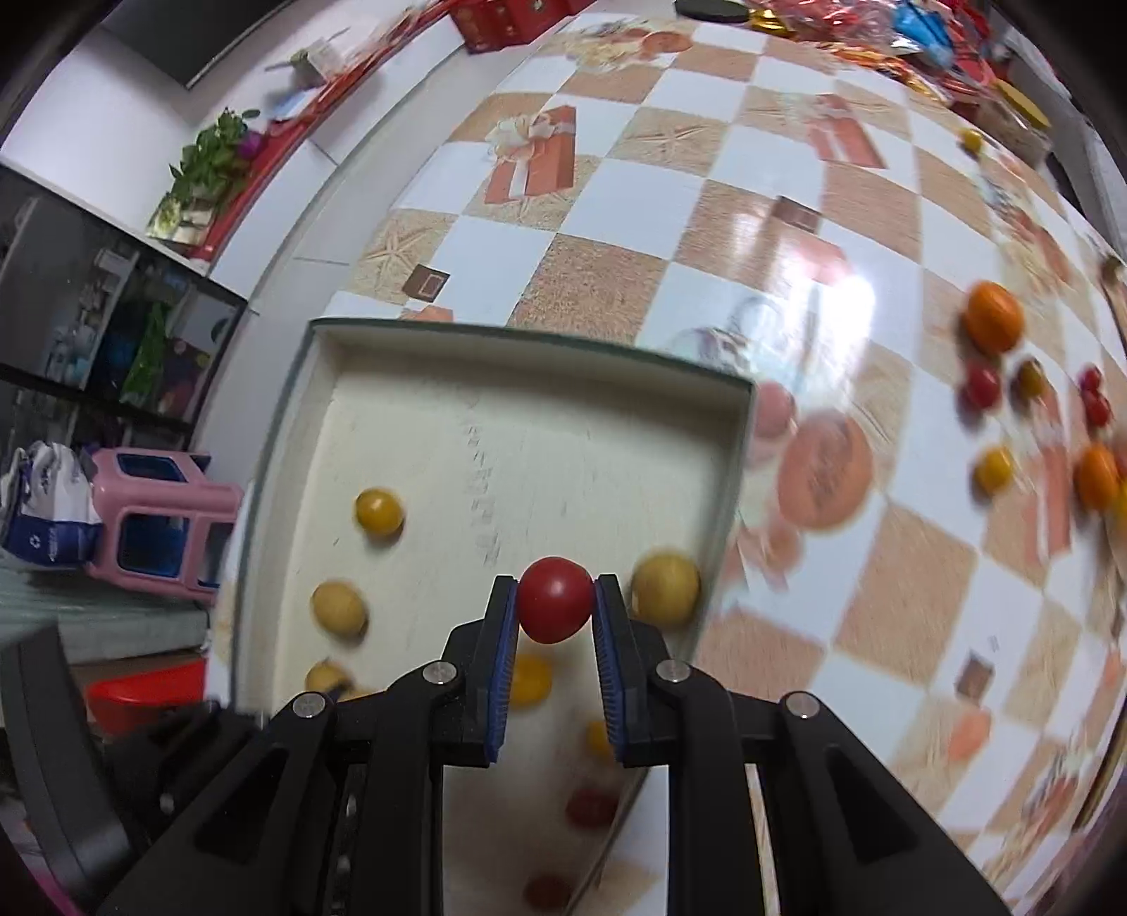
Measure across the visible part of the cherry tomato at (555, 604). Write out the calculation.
Physical size ≈ 2.5 cm
Endpoints: (555, 556), (555, 643)
Apparent size = 643 - 556 = 87 px
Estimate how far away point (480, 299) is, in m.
0.203
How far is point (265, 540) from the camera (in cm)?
19.1
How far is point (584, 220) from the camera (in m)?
0.196
